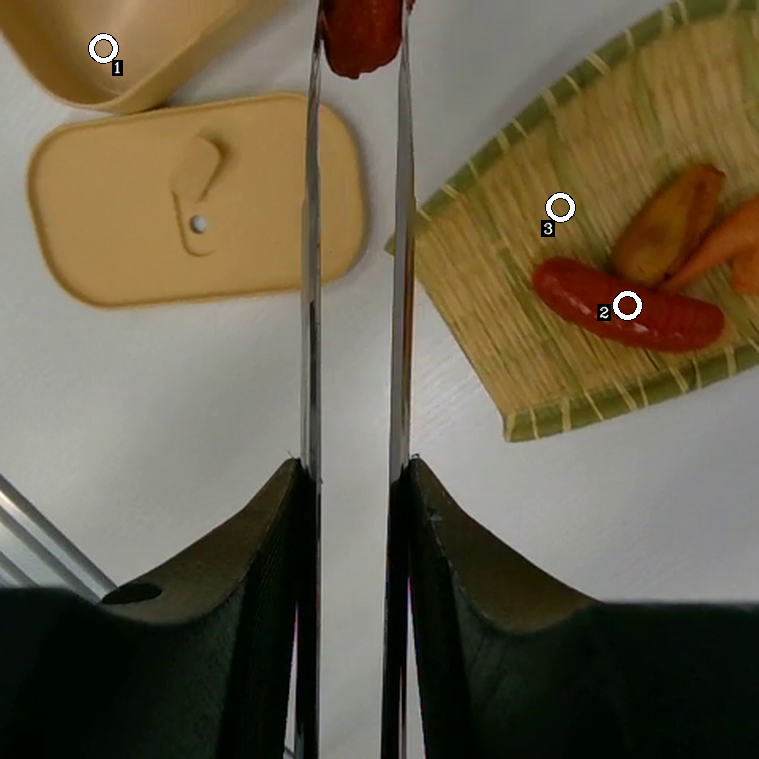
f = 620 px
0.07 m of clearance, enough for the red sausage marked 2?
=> Yes
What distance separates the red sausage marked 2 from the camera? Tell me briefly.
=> The estimated depth of the red sausage marked 2 from the camera is 0.30 m.
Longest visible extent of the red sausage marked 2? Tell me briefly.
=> The length of the red sausage marked 2 is about 0.09 m.
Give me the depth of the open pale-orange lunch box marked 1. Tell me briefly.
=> The distance from the camera to the open pale-orange lunch box marked 1 is 0.32 m.
